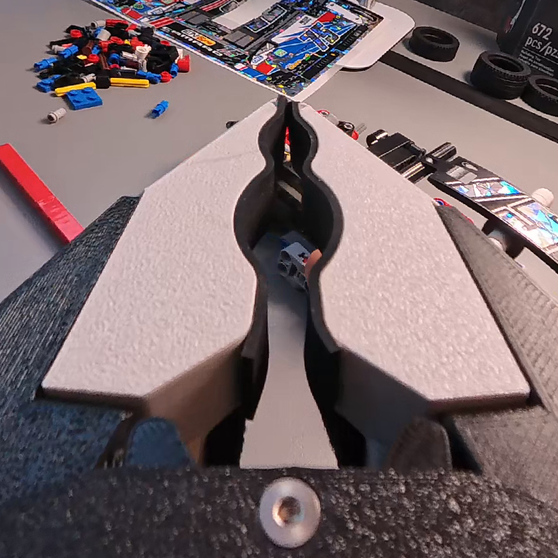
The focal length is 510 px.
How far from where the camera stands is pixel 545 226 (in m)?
0.178

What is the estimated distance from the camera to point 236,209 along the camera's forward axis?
0.094 meters

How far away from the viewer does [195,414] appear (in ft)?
0.248

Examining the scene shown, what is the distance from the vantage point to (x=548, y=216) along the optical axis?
0.593 feet

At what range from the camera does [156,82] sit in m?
0.313

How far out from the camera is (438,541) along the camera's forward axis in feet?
0.180

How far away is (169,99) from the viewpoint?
12.03 inches

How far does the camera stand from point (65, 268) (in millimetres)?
84
